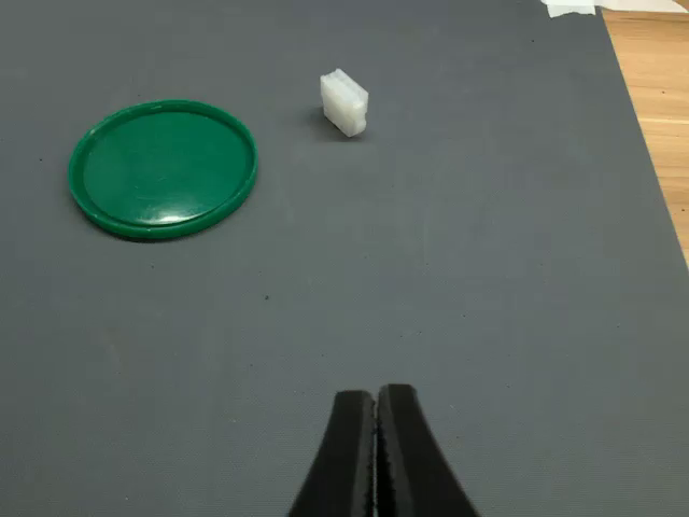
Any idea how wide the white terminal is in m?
0.033
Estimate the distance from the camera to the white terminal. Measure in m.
0.325
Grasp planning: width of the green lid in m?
0.087
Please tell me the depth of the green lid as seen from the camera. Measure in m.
0.318
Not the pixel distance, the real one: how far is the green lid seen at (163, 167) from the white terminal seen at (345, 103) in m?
0.094
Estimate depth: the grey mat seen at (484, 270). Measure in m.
0.290
